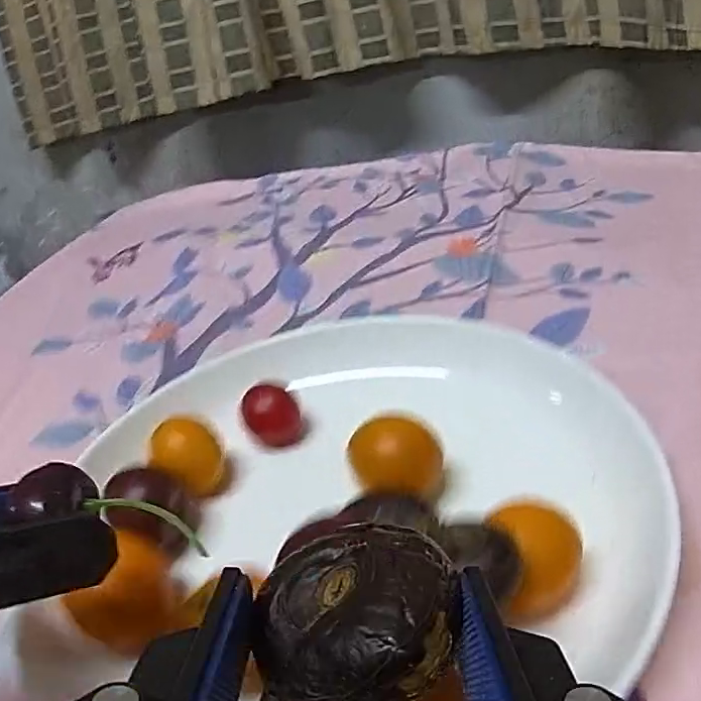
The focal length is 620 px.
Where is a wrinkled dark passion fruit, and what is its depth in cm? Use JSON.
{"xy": [358, 612], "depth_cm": 10.4}
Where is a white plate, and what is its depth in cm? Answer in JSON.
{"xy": [527, 421], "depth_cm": 26.7}
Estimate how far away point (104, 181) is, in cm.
125.4
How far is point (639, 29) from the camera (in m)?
0.673
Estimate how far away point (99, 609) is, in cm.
20.2
